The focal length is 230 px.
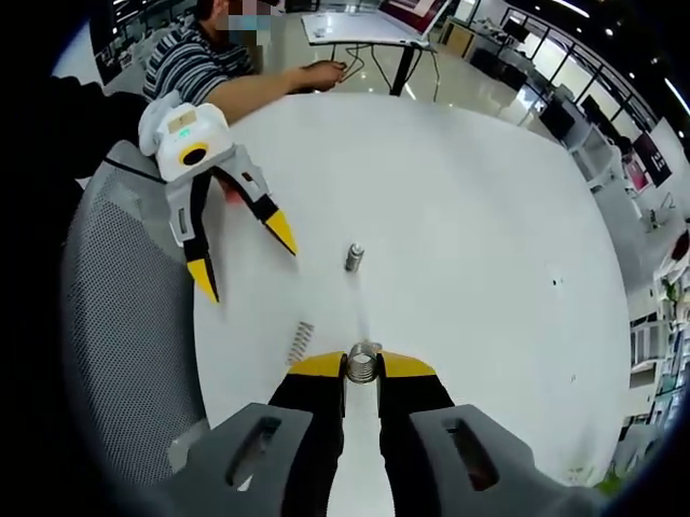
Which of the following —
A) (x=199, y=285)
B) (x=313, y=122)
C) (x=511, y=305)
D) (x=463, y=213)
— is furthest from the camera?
(x=313, y=122)

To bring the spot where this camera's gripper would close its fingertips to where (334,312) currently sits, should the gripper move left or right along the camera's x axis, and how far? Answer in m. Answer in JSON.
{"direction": "left", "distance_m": 0.025}

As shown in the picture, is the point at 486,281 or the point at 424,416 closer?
the point at 424,416

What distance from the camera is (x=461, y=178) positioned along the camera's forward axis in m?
0.359

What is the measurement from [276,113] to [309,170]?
0.184m

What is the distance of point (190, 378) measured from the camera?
8.13 inches

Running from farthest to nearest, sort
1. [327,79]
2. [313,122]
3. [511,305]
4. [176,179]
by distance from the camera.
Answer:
[327,79]
[313,122]
[511,305]
[176,179]

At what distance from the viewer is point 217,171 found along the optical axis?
19.4cm

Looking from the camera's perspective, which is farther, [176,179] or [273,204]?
[273,204]

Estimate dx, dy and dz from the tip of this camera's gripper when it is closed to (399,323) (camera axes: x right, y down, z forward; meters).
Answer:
(0.050, 0.017, 0.130)

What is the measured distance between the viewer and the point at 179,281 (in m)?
0.237

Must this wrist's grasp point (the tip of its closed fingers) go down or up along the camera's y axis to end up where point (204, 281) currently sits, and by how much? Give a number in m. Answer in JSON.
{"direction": "up", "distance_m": 0.037}

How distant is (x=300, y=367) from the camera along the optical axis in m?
0.089

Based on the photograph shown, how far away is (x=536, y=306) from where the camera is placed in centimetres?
28.6

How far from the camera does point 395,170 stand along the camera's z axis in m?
0.343

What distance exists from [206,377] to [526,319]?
0.456 meters

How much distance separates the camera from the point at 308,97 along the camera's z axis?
0.401 m

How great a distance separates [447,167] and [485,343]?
0.976 feet

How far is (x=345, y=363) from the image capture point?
0.105m

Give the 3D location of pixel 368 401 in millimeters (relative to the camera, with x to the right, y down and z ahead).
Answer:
(17, 161, 217)

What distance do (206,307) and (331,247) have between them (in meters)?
0.176

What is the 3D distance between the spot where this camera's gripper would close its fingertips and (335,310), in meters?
0.129

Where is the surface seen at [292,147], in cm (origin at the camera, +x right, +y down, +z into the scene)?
(-10.0, -18.1, 33.9)

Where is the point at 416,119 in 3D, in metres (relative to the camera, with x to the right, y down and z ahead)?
(0.135, -0.292, 0.411)

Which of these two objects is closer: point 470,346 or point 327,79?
point 470,346

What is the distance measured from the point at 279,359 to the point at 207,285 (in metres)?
0.110

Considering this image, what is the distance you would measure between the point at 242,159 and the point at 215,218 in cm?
12.1
